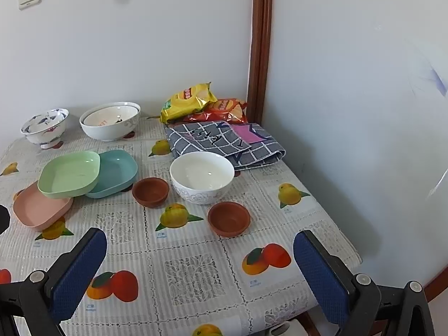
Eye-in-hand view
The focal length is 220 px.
1. Hey, how wide's the white bowl at 203,176? Report lengths in mm. Format: JSON
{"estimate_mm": 116}
2. Would you say the white bowl at 203,176 or the brown bowl at 228,218 is farther from the camera? Format: JSON
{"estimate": "white bowl"}
